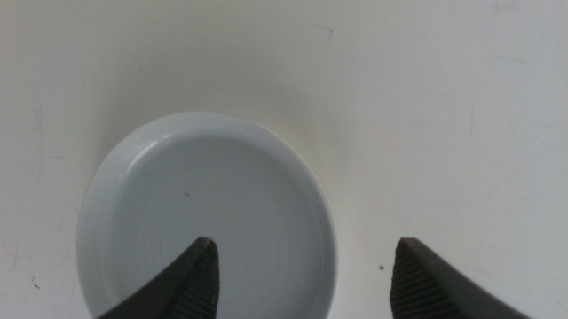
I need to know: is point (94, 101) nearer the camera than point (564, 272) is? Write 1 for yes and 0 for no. 0
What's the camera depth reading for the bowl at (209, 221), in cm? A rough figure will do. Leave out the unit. 27
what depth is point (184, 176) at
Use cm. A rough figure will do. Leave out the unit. 27
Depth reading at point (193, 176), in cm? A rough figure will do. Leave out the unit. 27
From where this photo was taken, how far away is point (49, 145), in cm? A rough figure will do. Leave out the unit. 31
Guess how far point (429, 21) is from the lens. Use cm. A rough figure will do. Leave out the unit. 26
